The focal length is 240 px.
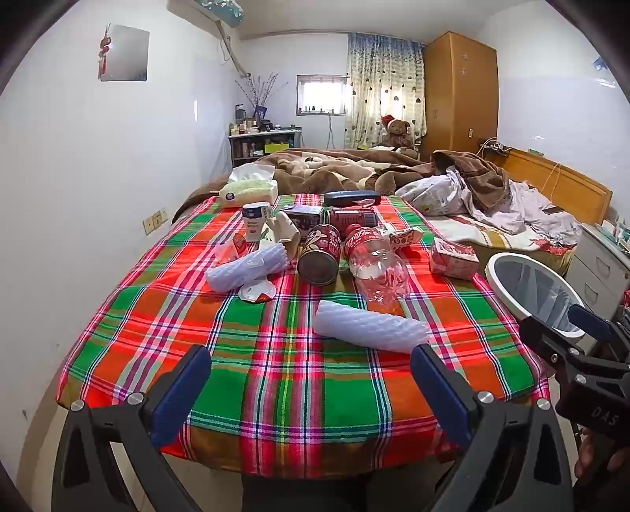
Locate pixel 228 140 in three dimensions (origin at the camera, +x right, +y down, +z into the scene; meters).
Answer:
(-0.876, -1.428, 2.140)

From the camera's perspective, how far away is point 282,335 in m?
0.24

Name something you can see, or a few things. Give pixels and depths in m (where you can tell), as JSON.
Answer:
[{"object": "pink carton", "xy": [453, 258], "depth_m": 0.304}, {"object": "plaid-covered table", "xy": [276, 374], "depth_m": 0.198}, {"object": "white foam net sleeve", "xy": [370, 325]}, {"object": "clear plastic bottle", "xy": [374, 264]}, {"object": "tissue pack", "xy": [248, 189], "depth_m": 0.556}, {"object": "dark case", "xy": [352, 197], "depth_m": 0.560}]

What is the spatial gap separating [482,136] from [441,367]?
2.57 metres

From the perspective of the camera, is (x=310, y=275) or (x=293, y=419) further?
(x=310, y=275)

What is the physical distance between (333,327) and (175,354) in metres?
0.16

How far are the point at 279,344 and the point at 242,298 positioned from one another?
0.281 ft

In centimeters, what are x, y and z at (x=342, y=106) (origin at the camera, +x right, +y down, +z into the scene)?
(34.7, -199.0, 231.8)

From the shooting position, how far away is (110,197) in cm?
86.0

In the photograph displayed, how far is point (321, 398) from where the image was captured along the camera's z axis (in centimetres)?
17.7

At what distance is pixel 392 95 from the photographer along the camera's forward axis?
2106 millimetres

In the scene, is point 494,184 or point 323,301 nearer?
point 323,301

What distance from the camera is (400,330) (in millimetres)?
208

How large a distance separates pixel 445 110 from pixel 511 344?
8.026 ft

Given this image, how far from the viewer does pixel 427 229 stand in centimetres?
46.2

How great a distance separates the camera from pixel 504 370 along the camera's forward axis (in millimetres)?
180

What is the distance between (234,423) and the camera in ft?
0.52
